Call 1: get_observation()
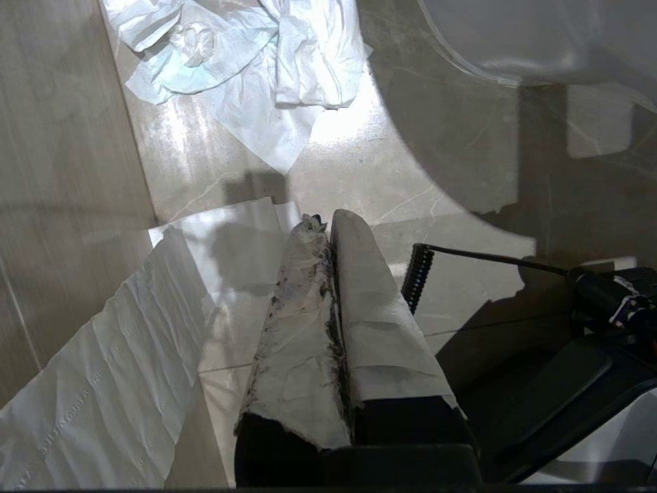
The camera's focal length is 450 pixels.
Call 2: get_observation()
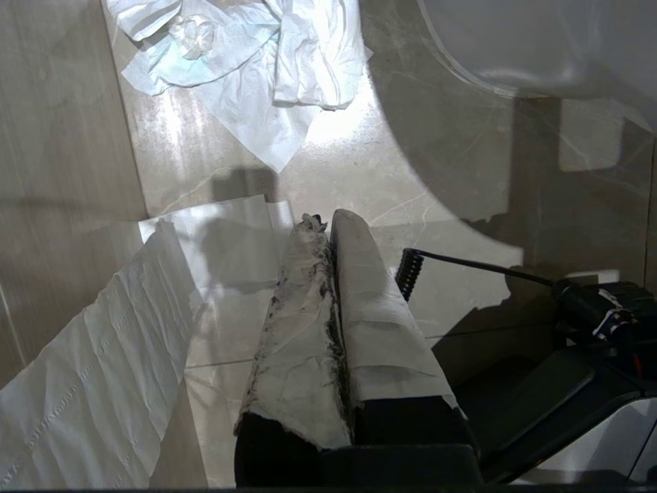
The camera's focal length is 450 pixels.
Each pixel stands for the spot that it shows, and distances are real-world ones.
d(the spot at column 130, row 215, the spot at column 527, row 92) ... 502 millimetres.
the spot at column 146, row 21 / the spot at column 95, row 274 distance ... 283 millimetres.
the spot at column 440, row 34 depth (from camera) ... 535 millimetres.
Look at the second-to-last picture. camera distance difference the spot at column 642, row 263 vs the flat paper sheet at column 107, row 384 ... 410 millimetres.
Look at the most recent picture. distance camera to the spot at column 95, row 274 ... 415 millimetres.
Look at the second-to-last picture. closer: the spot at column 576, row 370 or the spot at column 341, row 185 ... The spot at column 576, row 370.
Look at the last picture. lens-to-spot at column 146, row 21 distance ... 474 millimetres.
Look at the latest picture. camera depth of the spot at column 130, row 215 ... 527 millimetres.
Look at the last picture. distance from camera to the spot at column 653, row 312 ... 473 millimetres.
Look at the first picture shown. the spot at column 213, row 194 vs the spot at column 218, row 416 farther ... The spot at column 218, row 416.
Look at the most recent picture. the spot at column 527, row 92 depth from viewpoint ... 557 millimetres.
